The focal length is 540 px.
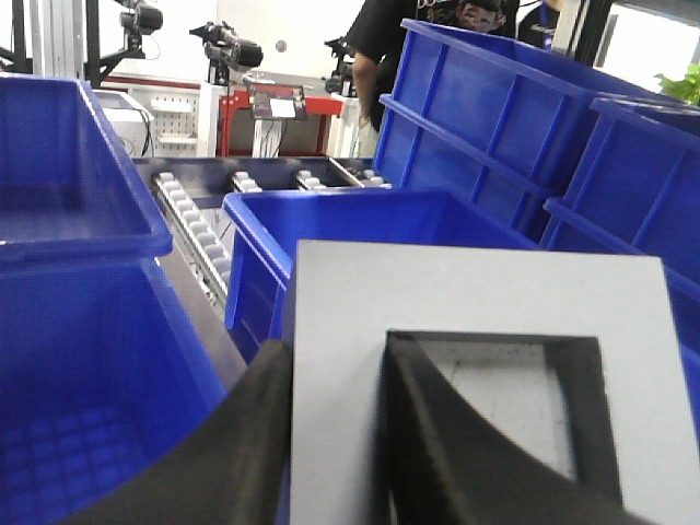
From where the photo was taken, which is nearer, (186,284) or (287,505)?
(287,505)

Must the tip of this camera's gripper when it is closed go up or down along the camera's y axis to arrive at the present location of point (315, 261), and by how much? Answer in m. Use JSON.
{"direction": "up", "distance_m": 0.025}

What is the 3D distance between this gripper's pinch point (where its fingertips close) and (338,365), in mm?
2

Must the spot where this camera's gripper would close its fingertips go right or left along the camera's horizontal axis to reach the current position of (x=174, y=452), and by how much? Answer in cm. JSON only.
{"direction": "left", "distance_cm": 2.3}

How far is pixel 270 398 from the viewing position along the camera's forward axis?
9.0 centimetres

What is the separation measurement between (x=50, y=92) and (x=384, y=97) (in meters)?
0.591

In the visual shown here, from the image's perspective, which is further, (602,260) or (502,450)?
(602,260)

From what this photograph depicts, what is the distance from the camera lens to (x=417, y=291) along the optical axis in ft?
0.423

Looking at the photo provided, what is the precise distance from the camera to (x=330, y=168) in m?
1.147

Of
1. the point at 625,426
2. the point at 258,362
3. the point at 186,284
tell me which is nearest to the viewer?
the point at 258,362

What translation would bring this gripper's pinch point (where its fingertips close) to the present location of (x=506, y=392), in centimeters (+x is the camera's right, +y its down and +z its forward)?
(4.2, 0.8, 1.3)

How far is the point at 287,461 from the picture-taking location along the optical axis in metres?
0.114

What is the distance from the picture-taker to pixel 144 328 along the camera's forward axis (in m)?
0.468

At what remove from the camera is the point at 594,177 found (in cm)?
78.0

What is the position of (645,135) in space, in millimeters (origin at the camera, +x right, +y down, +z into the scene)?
(404, -135, 710)

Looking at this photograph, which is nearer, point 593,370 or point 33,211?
point 593,370

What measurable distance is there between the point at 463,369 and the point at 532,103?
826 mm

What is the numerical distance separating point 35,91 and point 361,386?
0.858m

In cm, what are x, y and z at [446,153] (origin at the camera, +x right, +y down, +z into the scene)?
(21.6, -16.6, 105.5)

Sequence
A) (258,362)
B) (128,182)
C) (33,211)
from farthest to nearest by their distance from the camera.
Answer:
1. (33,211)
2. (128,182)
3. (258,362)

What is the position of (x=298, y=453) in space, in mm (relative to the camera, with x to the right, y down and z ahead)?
(-8, 45, 113)

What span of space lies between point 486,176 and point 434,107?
7.96 inches

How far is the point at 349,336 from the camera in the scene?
123 mm

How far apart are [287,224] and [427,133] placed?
0.551 m

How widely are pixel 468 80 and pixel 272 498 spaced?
38.93 inches

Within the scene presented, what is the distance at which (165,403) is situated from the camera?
427mm

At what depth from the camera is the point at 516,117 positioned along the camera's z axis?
897 mm
